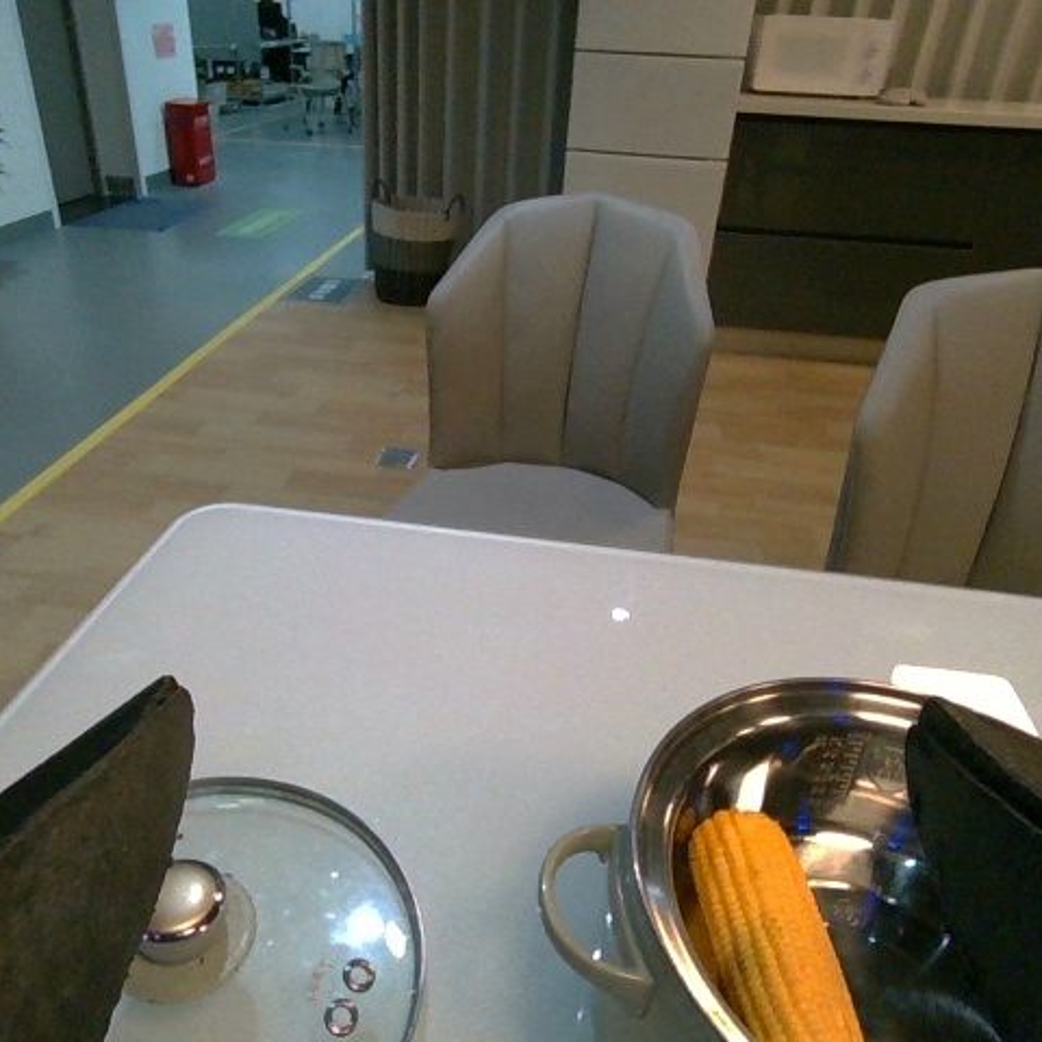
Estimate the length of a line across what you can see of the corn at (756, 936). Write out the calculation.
Actual size ≈ 4.6 cm
Endpoints: (713, 951), (819, 916)
Size in the image = √((819 - 713)² + (951 - 916)²) = 112 px
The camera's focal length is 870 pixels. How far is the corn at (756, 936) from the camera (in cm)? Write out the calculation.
Distance from the camera = focal length · actual size / size in the image = 870 · 4.6 / 112 = 35.7 cm
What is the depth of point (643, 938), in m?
0.33
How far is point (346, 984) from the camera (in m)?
0.43
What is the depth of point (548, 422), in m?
1.58
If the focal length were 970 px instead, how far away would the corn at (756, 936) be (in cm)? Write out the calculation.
Distance from the camera = focal length · actual size / size in the image = 970 · 4.6 / 112 = 39.8 cm
